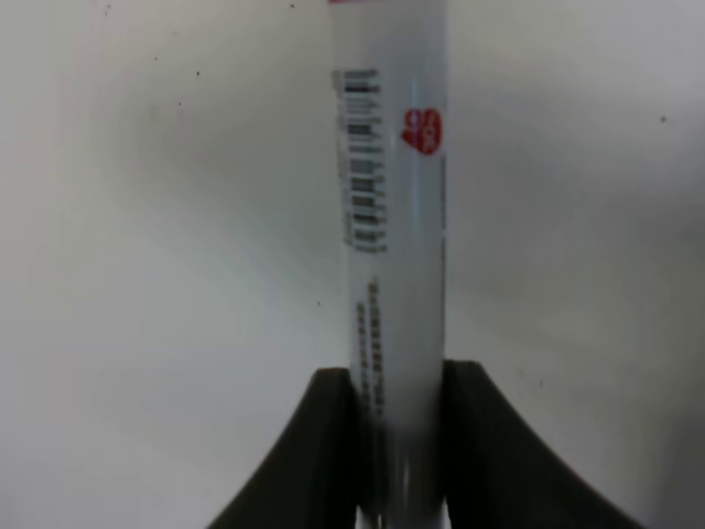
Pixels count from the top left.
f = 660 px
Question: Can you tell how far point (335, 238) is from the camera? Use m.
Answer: ~0.192 m

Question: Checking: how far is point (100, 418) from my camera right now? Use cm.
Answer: ~24.7 cm

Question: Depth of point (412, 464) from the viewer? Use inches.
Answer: ~4.2 in

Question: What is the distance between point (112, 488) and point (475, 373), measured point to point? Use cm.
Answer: ~18.7 cm

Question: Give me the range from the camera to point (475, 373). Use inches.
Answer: ~4.3 in

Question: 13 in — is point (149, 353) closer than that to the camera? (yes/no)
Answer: Yes

